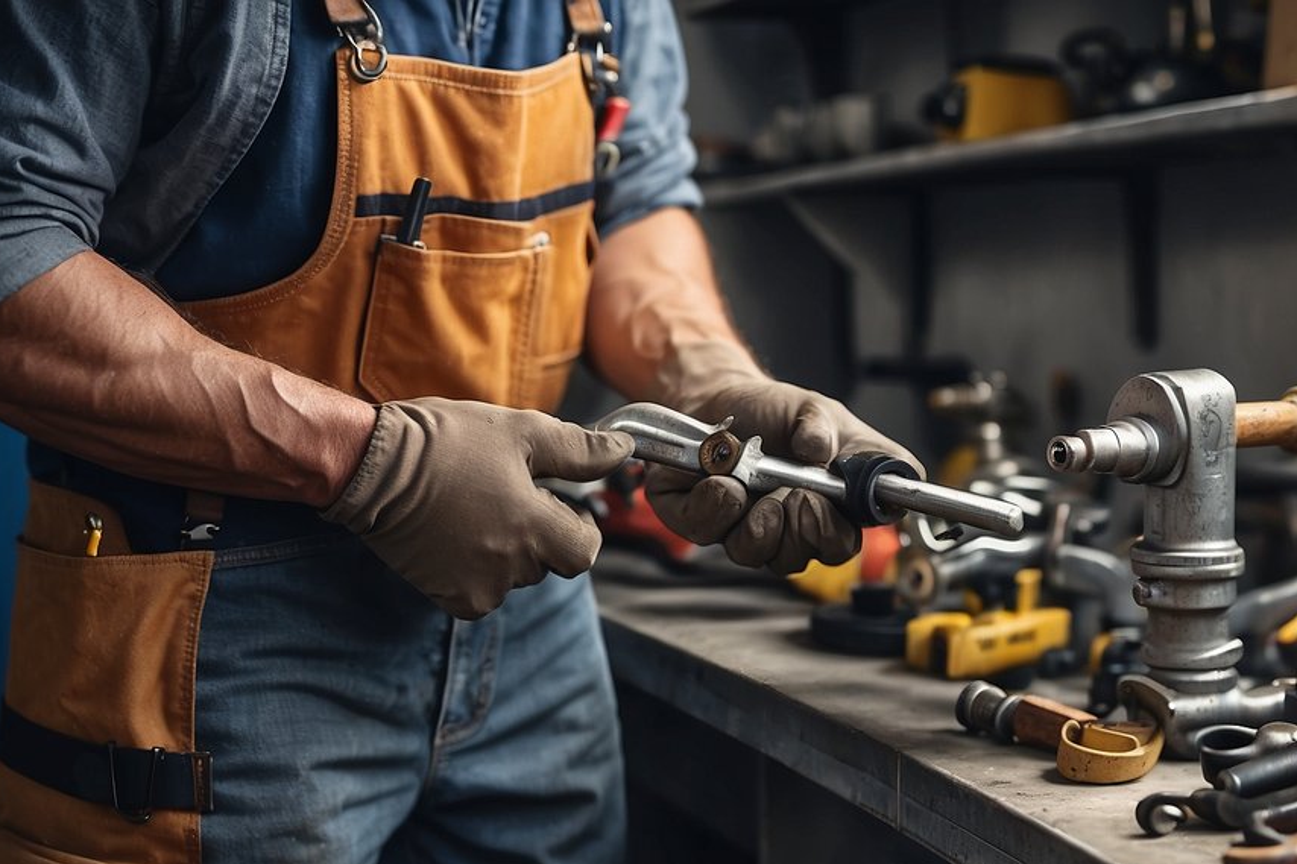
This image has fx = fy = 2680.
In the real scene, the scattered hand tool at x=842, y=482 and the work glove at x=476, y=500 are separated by 0.8 ft, point to point.
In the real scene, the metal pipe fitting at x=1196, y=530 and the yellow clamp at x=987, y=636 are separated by 1.0 ft, point to point.
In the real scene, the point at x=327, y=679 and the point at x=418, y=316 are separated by 0.8 ft, point to point.
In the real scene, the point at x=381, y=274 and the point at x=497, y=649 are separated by 0.9 ft, point to point.
